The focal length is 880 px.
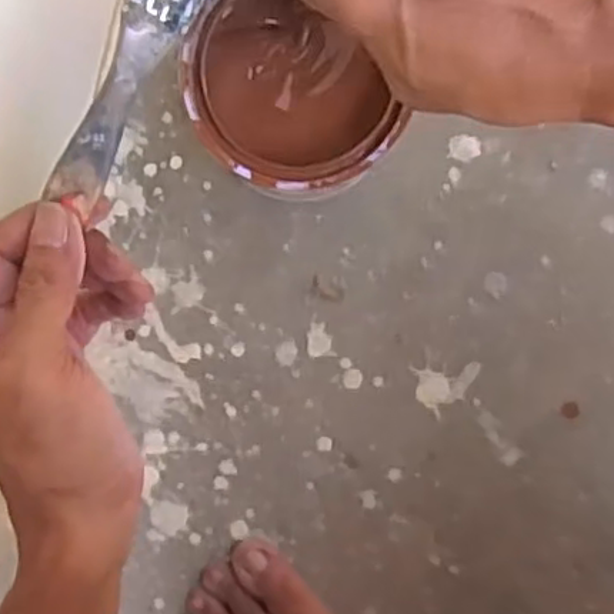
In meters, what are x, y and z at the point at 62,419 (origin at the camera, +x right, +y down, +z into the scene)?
(-0.087, 0.040, 0.306)

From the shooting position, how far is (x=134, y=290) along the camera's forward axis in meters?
0.35

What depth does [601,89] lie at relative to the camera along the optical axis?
0.854 feet

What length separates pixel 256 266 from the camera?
519 millimetres

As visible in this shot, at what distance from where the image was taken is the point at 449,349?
52.0 cm

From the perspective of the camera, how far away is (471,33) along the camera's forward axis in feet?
0.87

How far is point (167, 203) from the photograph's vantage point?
0.51 metres

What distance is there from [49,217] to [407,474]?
0.962 feet

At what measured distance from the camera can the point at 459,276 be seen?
51.8 centimetres

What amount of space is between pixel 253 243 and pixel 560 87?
0.27 meters

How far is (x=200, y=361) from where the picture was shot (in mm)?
523

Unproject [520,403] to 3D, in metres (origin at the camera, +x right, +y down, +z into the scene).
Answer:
(0.124, 0.057, 0.522)

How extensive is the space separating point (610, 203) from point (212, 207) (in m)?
0.23

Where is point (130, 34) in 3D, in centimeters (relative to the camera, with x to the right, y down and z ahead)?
(-6.3, -9.6, 31.0)

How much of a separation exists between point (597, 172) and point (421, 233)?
0.10 m

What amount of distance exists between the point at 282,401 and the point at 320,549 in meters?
0.09

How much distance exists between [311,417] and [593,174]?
0.21 m

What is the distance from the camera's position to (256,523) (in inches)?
20.87
